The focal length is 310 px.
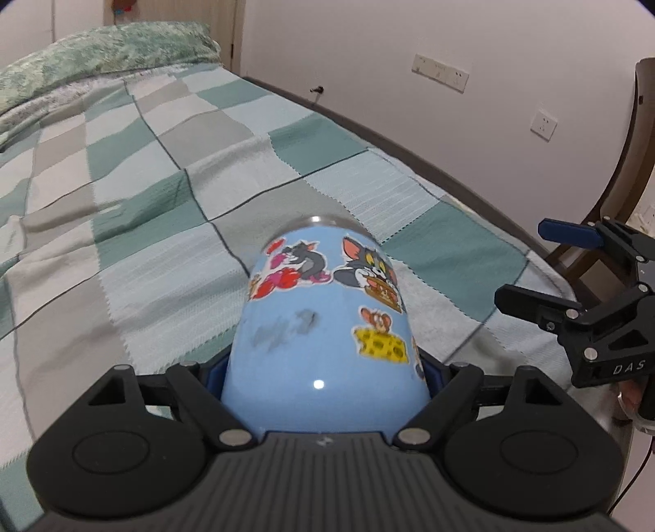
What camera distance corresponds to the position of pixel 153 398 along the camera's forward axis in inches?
3.19

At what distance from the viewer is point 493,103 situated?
897 mm

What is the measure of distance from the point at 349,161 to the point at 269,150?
83mm

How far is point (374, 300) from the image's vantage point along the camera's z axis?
106mm

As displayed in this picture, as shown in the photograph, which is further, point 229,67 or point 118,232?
point 229,67

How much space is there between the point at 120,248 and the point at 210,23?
1.99 meters

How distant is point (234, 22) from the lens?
141.5 cm

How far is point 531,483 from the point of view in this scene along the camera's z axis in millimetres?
38

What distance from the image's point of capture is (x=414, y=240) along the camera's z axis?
24.5 cm

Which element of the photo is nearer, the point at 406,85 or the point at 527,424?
the point at 527,424

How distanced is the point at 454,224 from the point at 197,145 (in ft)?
0.91

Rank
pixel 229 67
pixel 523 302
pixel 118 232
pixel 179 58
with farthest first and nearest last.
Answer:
pixel 229 67, pixel 179 58, pixel 118 232, pixel 523 302

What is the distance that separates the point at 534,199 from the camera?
97.2 centimetres

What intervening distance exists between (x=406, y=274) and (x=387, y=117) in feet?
4.22

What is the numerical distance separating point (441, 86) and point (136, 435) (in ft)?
4.37

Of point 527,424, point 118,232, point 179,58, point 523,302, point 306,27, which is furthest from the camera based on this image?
point 306,27

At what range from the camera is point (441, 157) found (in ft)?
3.88

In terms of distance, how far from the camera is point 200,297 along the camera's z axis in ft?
0.63

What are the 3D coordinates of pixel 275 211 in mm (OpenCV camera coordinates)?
(-44, -50, 242)

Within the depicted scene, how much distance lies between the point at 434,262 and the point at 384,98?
127.6 centimetres

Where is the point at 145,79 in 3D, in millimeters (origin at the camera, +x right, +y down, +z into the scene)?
(-377, -398, 451)

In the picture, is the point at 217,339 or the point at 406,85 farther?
the point at 406,85

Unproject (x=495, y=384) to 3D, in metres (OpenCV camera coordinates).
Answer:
(0.053, 0.035, 0.082)
